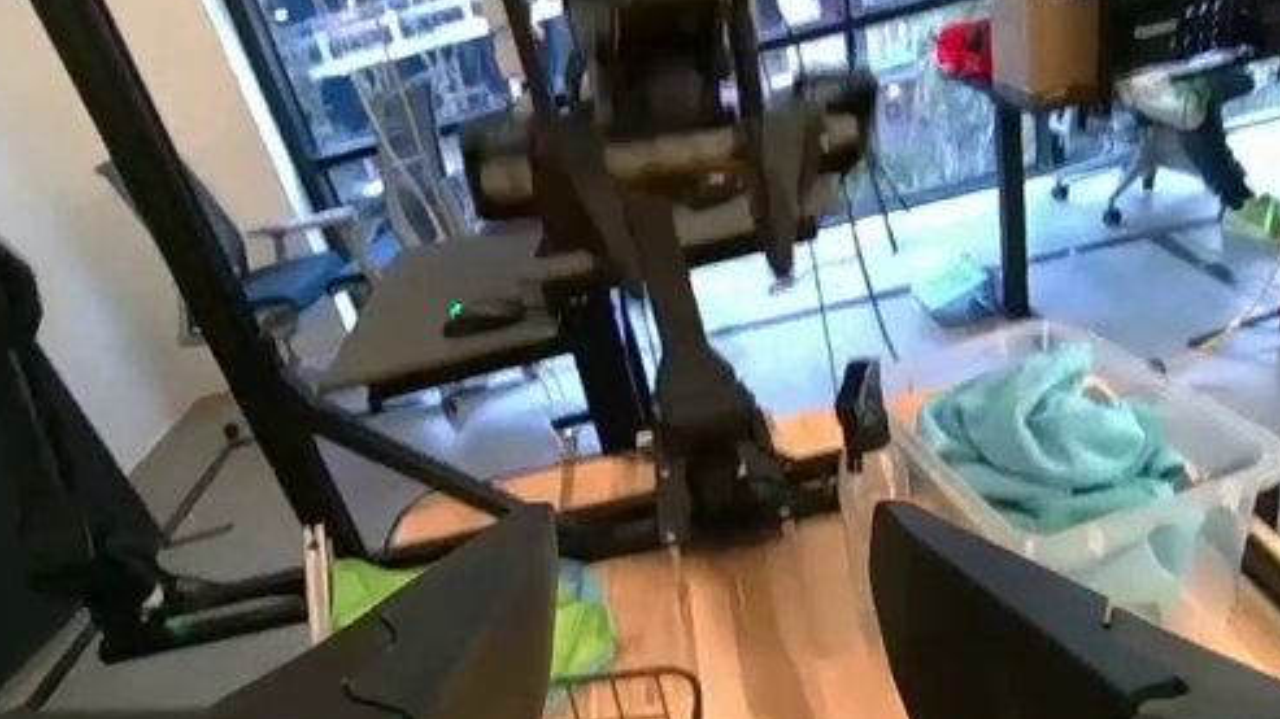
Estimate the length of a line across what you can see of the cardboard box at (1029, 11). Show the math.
Physical size: about 26.8 cm
Endpoints: (993, 11), (1096, 11)
Size in pixels = 1096 - 993 = 103 px
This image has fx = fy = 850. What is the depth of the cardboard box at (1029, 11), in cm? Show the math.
Depth = focal length * physical size / size in pixels = 850 * 26.8 / 103 = 221.2 cm
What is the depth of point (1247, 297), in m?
2.565
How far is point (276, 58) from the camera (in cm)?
343.6
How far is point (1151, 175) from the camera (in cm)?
328.1
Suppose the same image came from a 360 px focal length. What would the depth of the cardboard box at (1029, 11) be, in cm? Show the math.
Depth = focal length * physical size / size in pixels = 360 * 26.8 / 103 = 93.7 cm
